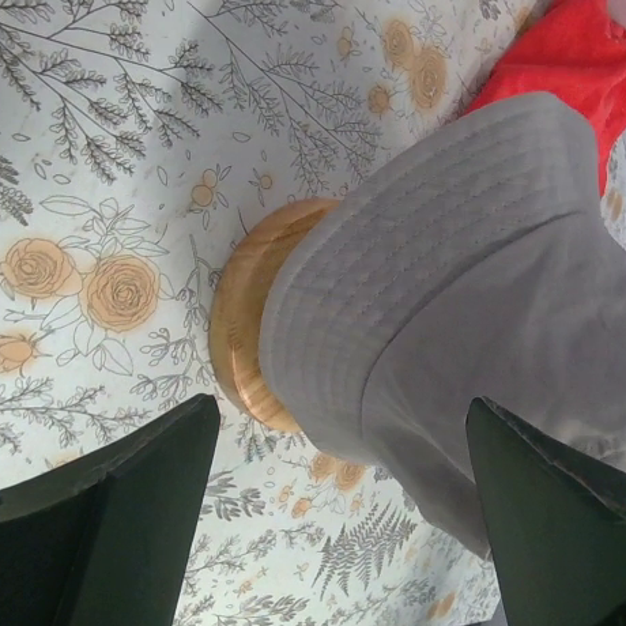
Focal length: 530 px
Input: Determine how far the end effector tips are from the grey hat. Measure in centimetres. Roughly is fine. Answer in JSON.
Output: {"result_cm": 8}
Input: How big is the sideways gap from the hand to the wooden stand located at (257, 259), and which way? Measure in centimetres. Roughly is fine. Answer in JSON. Use signs: + is right.
Output: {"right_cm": -5}
Input: Does the TCP fall short of the wooden stand after 27 cm along its heading? Answer in JSON.
Output: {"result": false}
